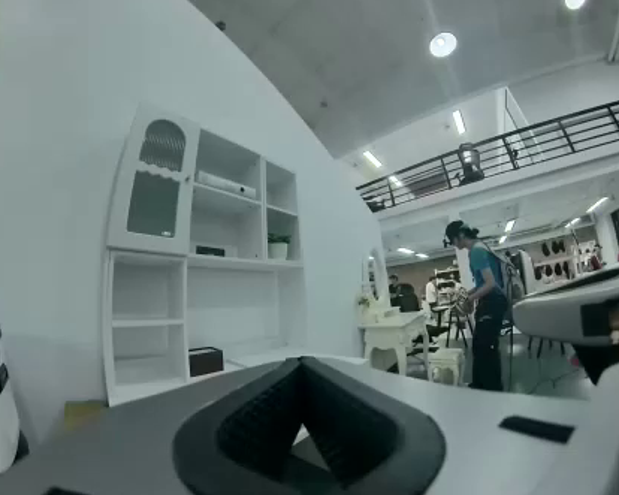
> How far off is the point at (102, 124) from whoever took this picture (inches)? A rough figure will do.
Approx. 29 inches.
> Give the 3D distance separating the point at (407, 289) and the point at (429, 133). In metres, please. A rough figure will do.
Approx. 3.62 metres.
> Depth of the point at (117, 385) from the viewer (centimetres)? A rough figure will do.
Approx. 57 centimetres.
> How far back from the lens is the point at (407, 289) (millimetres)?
Approx. 3081 millimetres.
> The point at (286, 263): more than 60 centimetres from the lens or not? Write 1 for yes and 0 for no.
1
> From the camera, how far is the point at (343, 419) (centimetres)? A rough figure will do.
Approx. 8 centimetres.
